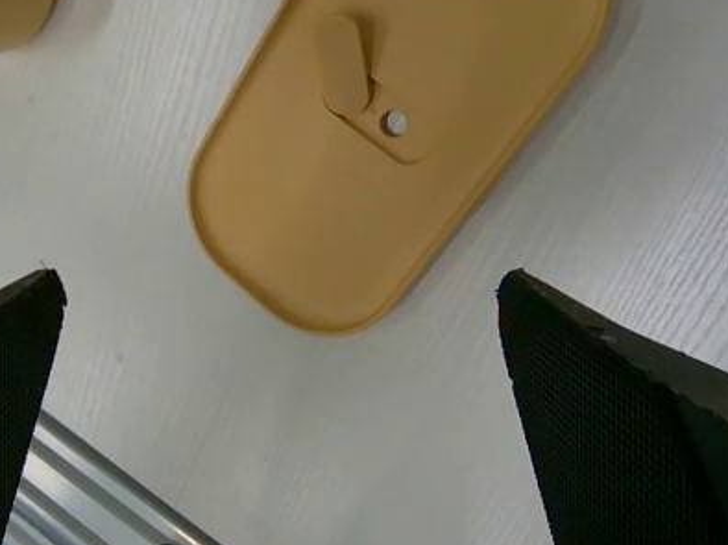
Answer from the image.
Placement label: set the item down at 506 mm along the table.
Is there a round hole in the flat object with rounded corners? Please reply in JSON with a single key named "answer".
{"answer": "yes"}
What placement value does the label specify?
506 mm
left or right of the gripper, the lid at x=405, y=89?
right
How much approach distance remains between the fingertips and the lid at x=405, y=89?
~11.6 cm
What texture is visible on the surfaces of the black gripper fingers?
They are covered with a fine, grid-like texture.
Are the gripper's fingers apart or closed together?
The gripper's fingers are apart.
